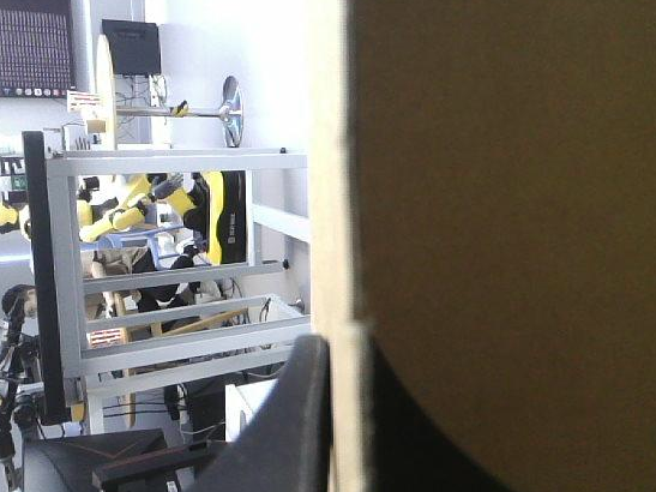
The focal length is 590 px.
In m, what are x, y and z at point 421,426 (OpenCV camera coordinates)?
(0.013, 0.025, 0.083)

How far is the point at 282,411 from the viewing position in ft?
0.290

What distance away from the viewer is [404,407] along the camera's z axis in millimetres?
88

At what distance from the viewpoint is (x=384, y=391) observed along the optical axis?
0.093m

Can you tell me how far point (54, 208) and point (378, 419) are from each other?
430 millimetres

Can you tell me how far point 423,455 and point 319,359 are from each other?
3.2 centimetres

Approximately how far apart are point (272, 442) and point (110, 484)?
0.386m

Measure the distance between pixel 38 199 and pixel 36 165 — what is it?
26 millimetres

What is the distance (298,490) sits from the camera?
0.069m

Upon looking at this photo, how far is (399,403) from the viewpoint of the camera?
89mm

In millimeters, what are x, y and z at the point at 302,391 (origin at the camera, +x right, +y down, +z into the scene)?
(-4, 23, 93)

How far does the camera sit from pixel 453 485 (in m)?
0.069

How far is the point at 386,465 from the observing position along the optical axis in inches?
2.92

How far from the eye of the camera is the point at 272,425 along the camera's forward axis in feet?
0.278

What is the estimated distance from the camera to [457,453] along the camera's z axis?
0.077 m

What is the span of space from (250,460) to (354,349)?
36 millimetres

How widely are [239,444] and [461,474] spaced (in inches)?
1.13

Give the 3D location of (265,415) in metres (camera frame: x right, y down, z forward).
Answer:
(-0.009, 0.025, 0.088)
